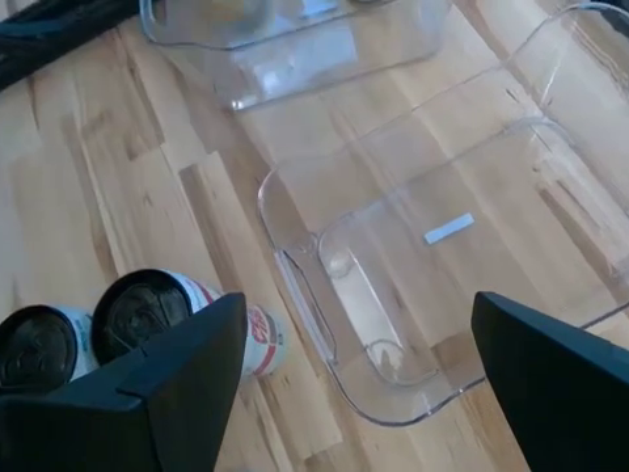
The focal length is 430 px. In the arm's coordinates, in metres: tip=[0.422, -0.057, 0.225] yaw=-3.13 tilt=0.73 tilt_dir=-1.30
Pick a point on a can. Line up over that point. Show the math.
Can: at (38, 355)
Where the gripper would land: (405, 359)
Error right in the image ≈ -0.173 m
Error up in the image ≈ -0.006 m
Image right, in the arm's axes = (cos(yaw), sin(yaw)) = (cos(-3.13), sin(-3.13)) = (-1.000, -0.012)
Image up, in the arm's axes = (-sin(yaw), cos(yaw)) = (0.012, -1.000)
Move = error right * image right + error up * image up = -0.173 * (-1.000, -0.012) + (-0.006) * (0.012, -1.000) = (0.173, 0.008) m
Goal = tip + move = (0.422, -0.057) + (0.173, 0.008) = (0.595, -0.049) m
Length of the move = sqrt(0.173^2 + 0.008^2) = 0.173 m
Lined up to begin with (within 0.02 m)? 0.173 >= 0.02, so no
